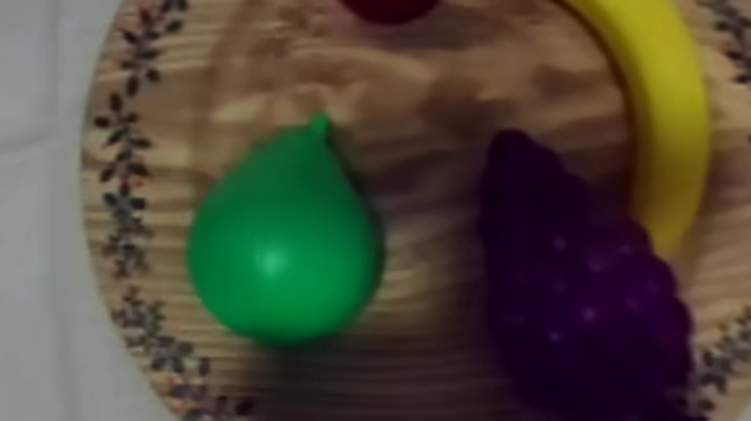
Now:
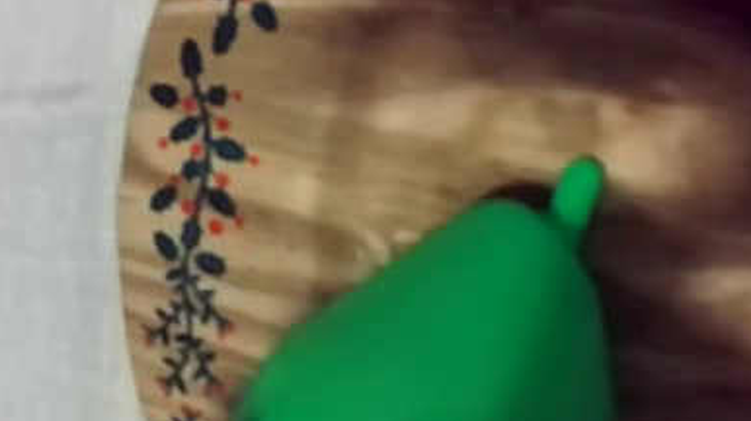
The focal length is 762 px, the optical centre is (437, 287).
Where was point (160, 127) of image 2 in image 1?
[101, 138]
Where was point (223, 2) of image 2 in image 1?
[130, 71]
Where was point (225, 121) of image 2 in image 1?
[137, 129]
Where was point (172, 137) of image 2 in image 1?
[108, 142]
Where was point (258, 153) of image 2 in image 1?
[157, 141]
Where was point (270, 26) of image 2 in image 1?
[155, 80]
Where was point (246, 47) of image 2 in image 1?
[145, 92]
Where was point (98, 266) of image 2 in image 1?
[58, 234]
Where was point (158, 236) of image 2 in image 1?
[106, 195]
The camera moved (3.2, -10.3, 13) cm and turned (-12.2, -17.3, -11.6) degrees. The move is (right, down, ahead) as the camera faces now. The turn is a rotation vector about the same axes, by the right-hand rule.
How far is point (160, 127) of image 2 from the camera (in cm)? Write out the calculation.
Match in image 1: (101, 138)
Lens distortion: too large to triangulate
Depth ≈ 15.4 cm
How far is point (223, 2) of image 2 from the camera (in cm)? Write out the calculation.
Match in image 1: (130, 71)
Lens distortion: too large to triangulate
Depth ≈ 14.7 cm
